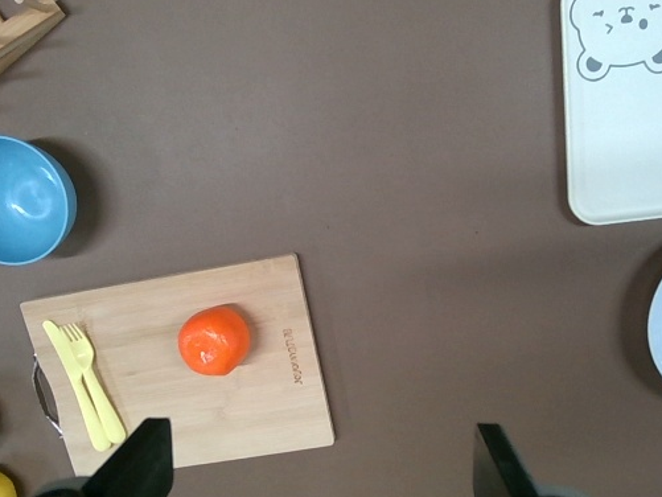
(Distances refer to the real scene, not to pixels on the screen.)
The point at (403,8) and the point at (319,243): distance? It's about 267 millimeters.
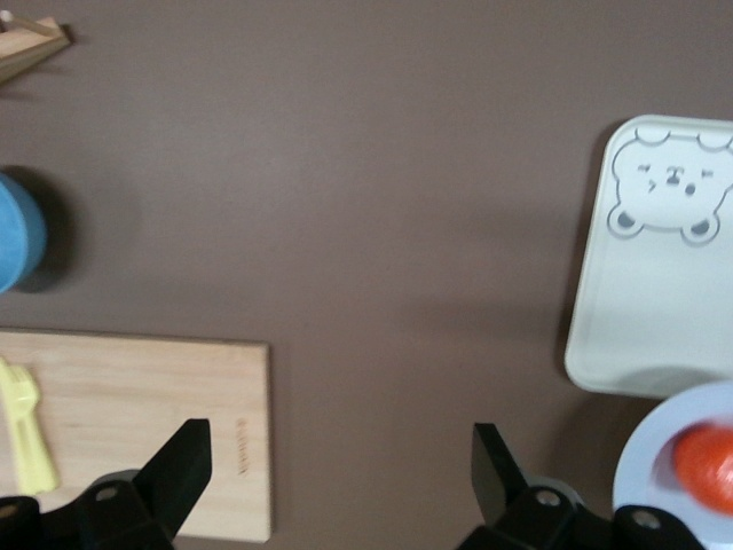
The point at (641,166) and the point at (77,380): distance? It's about 622 millimeters.
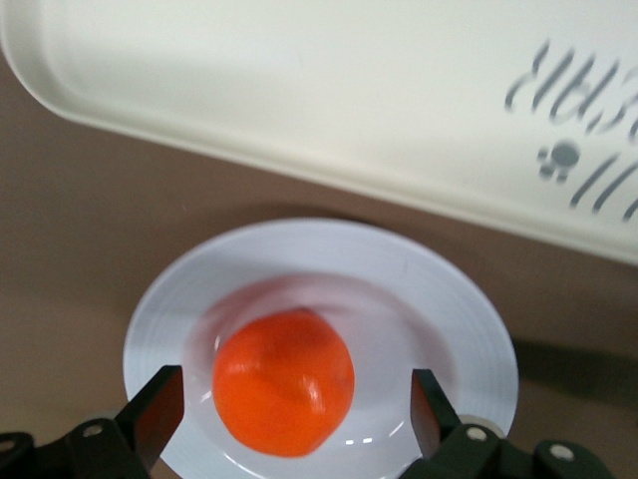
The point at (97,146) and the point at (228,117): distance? It's about 76 millimeters.
